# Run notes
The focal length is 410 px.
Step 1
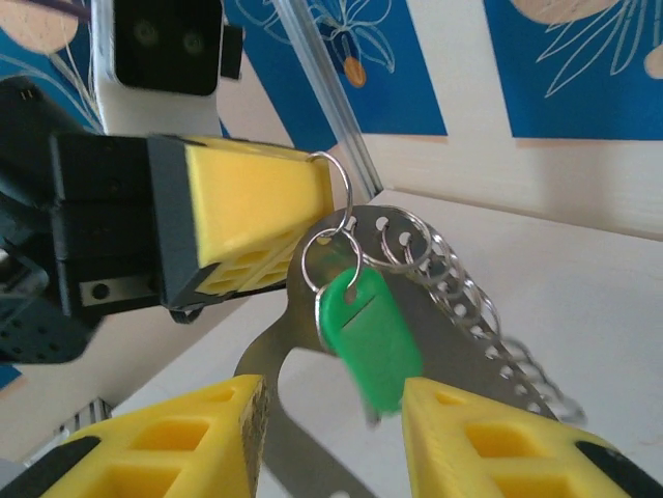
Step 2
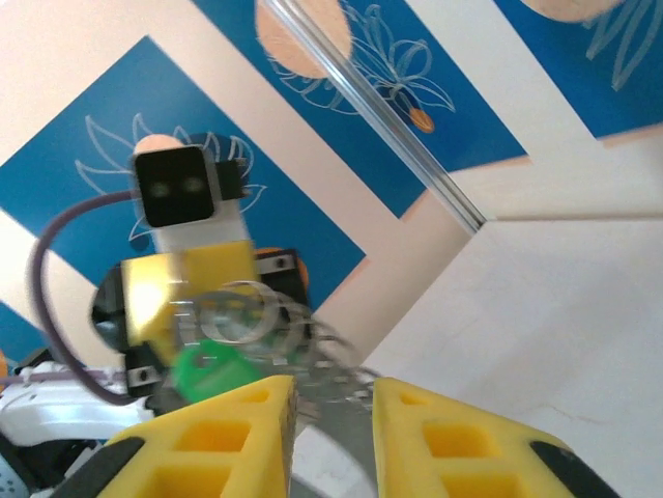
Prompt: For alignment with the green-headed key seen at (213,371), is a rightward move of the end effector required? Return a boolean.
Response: False

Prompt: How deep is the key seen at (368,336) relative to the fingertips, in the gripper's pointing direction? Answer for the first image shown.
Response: Approx. 1.7 cm.

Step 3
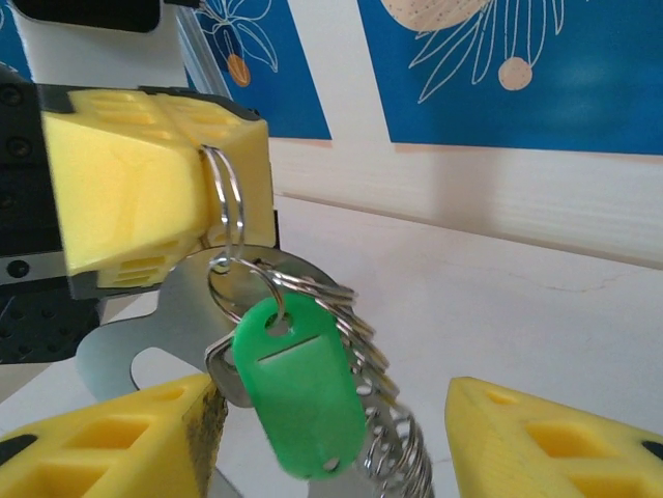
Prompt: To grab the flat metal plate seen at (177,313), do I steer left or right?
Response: Left.

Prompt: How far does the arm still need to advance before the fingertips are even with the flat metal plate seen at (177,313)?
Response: Approx. 1.4 cm.

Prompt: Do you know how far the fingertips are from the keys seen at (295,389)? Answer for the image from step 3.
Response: Approx. 0.9 cm.

